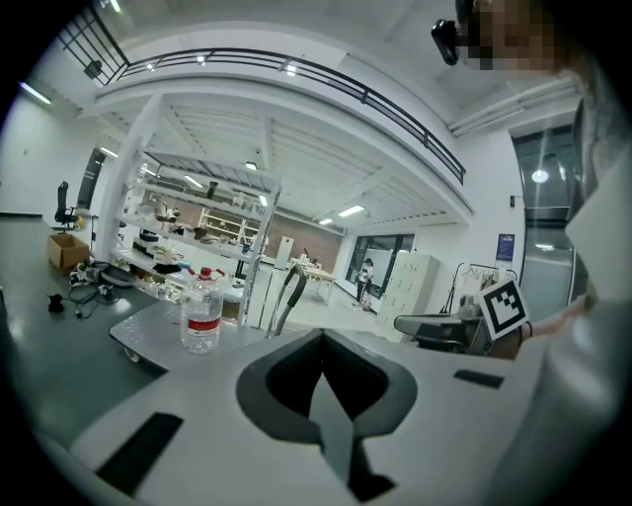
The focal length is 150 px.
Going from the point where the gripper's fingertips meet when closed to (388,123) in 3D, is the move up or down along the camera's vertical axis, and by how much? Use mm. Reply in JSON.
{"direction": "up", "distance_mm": 1685}

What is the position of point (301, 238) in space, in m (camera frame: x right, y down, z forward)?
(-0.654, -0.632, 5.582)

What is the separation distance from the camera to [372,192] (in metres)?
3.044

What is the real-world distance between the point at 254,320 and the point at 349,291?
381.1cm

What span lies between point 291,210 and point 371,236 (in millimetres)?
3101

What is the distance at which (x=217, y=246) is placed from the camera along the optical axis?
134.2 centimetres

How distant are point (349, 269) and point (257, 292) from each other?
11.310 feet

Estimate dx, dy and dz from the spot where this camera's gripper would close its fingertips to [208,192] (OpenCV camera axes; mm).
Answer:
(-1098, -680, 1111)

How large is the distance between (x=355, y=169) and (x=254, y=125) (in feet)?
6.116

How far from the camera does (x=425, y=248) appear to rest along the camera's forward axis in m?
3.083

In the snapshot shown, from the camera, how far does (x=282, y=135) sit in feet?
6.591

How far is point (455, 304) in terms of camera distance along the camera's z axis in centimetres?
198.1

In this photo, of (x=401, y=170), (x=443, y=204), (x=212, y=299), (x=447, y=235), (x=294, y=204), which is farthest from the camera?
(x=294, y=204)

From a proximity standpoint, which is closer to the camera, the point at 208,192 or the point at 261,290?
the point at 208,192

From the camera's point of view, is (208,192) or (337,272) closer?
(208,192)

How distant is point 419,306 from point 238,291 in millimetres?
3146

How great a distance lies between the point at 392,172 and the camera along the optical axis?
6.034 ft

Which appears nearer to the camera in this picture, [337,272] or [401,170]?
[401,170]

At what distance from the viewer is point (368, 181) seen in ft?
8.306

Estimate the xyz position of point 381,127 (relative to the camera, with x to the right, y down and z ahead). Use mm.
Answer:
(756, -1543, 1406)

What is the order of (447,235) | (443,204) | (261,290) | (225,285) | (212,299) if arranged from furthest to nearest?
(261,290) > (447,235) > (443,204) > (225,285) > (212,299)

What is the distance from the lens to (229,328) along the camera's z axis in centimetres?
103.3

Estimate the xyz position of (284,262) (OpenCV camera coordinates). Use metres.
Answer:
(-1.324, 0.272, 5.707)

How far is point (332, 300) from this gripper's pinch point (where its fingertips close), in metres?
4.389

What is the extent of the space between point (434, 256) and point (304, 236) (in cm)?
422.6

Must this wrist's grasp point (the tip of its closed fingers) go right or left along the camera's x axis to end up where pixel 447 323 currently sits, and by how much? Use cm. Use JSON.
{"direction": "right", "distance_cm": 16.9}

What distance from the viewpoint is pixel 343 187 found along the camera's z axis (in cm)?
325.3
